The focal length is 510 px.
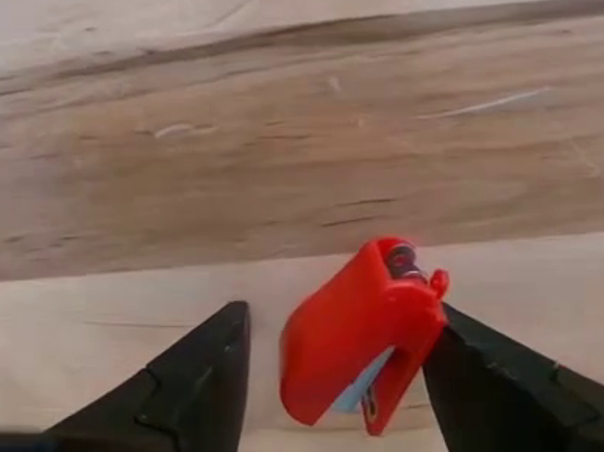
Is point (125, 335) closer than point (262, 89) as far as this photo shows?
No

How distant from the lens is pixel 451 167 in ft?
0.31

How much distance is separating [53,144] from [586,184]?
0.329ft

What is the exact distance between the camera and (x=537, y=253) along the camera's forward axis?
0.344 ft

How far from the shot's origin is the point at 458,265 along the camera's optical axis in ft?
0.35

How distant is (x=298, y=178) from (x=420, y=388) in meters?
0.06

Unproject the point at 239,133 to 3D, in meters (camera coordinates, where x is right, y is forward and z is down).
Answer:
(-0.011, 0.091, -0.017)

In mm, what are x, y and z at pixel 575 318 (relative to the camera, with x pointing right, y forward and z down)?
(61, 113, 21)

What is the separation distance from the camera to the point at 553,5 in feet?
0.27

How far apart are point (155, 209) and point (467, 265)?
0.07 meters

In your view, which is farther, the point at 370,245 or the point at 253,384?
the point at 253,384

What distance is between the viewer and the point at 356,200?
0.10 metres

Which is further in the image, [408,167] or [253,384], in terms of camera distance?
[253,384]

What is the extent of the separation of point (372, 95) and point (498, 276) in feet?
0.16

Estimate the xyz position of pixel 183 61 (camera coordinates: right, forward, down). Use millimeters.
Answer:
(-20, 85, -28)

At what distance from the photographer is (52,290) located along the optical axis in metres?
0.11

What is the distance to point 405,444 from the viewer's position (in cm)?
13.2

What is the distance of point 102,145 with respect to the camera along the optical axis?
0.09 meters

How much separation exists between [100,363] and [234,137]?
64 millimetres

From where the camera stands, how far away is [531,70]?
0.09 meters

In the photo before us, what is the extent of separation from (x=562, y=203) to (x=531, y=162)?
0.038 feet
